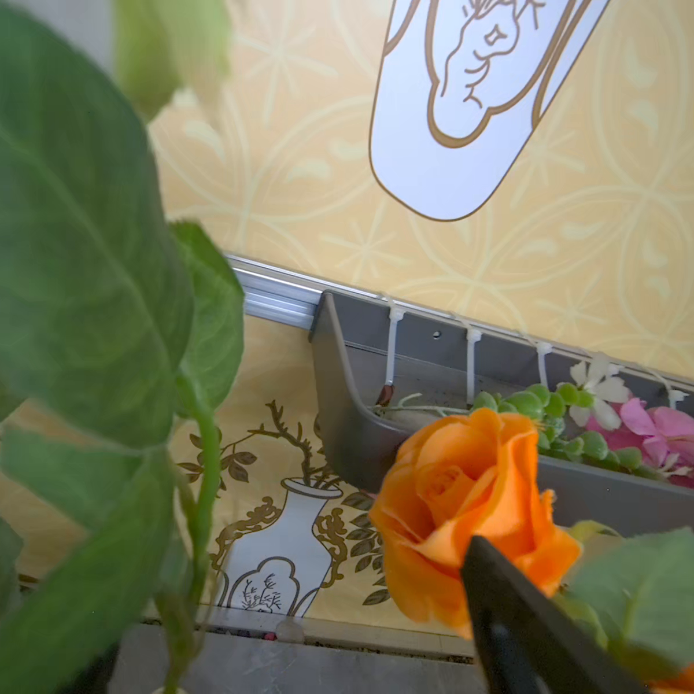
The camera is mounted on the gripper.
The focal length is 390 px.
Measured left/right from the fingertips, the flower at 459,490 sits 5 centimeters right.
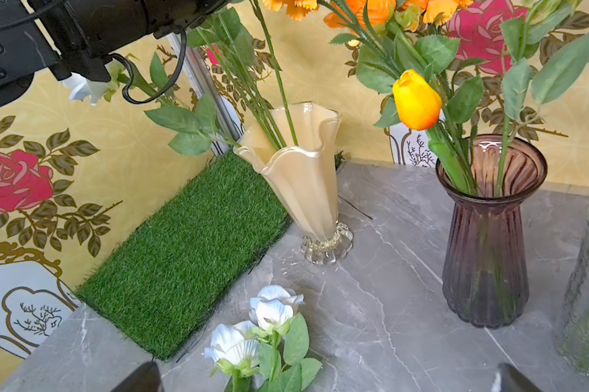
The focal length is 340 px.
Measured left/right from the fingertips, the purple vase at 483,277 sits 18 centimeters right.
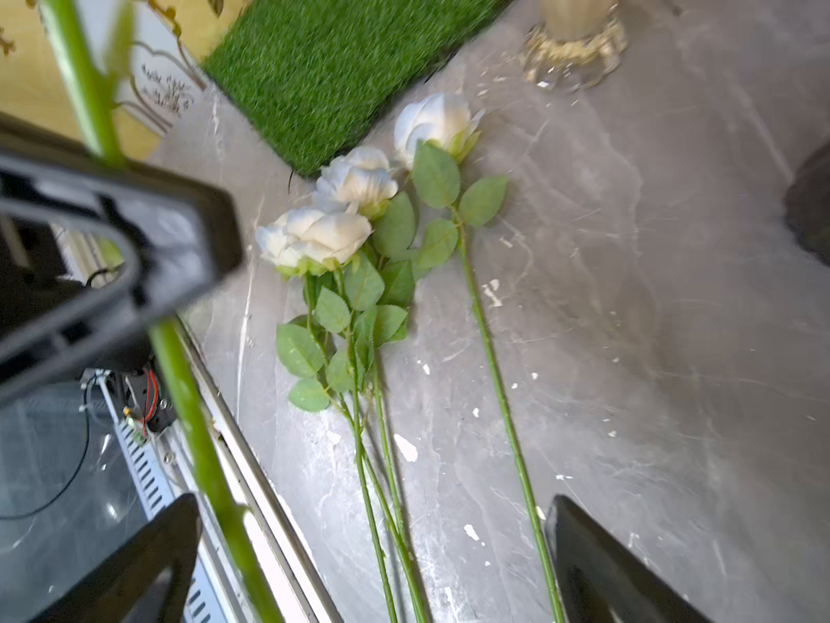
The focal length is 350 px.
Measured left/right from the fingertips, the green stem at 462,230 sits 8 centimeters right.
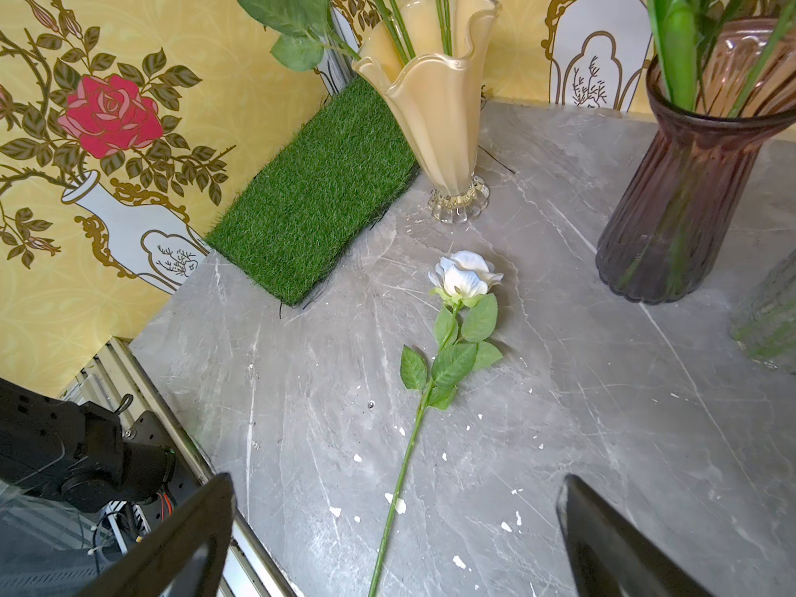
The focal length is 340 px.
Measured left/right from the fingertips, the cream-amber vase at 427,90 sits 3 centimeters right.
